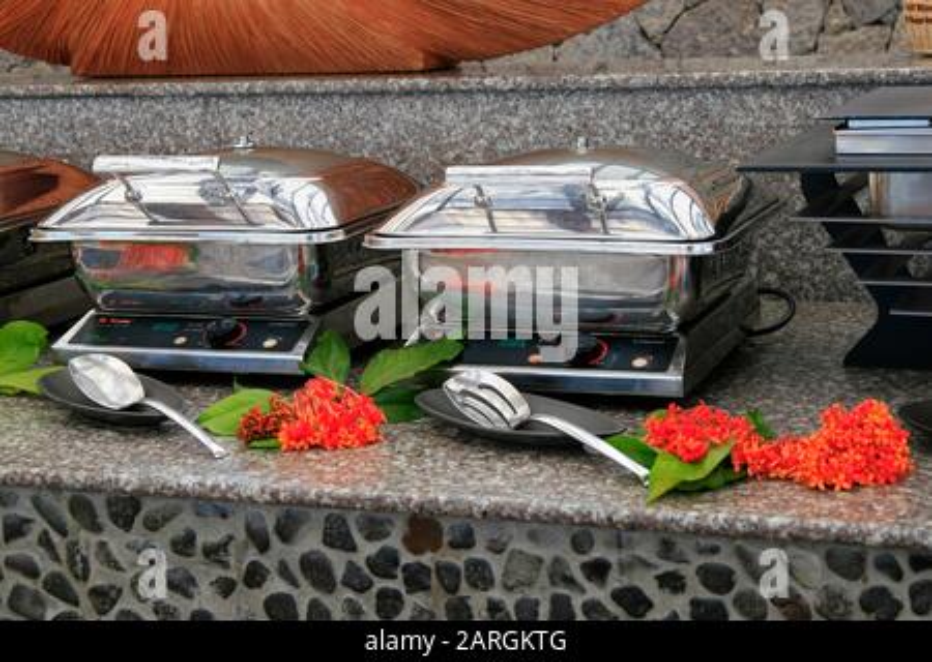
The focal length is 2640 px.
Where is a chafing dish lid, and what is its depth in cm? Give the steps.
Location: (572, 201)
Opposite edges: (369, 238), (750, 185)
Apparent size = sqrt((750 - 369)^2 + (238 - 185)^2) = 385 px
Actual size ≈ 46.0 cm
Depth = focal length * actual size / apparent size = 2640 * 46.0 / 385 = 315.4 cm
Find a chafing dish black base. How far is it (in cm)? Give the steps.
Location: (626, 356)
Opposite edges: (454, 369), (746, 336)
Apparent size = sqrt((746 - 454)^2 + (369 - 336)^2) = 294 px
Actual size ≈ 35.4 cm
Depth = focal length * actual size / apparent size = 2640 * 35.4 / 294 = 317.9 cm
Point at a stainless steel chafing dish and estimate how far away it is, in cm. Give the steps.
Location: (591, 228)
Opposite edges: (380, 228), (748, 236)
Apparent size = sqrt((748 - 380)^2 + (236 - 228)^2) = 368 px
Actual size ≈ 44.0 cm
Depth = focal length * actual size / apparent size = 2640 * 44.0 / 368 = 315.7 cm
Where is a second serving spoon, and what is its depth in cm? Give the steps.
Location: (129, 394)
Opposite edges: (71, 360), (228, 452)
Apparent size = sqrt((228 - 71)^2 + (452 - 360)^2) = 182 px
Actual size ≈ 22.0 cm
Depth = focal length * actual size / apparent size = 2640 * 22.0 / 182 = 319.1 cm
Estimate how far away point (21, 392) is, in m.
3.374
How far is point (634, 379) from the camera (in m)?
3.144
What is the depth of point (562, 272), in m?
3.161
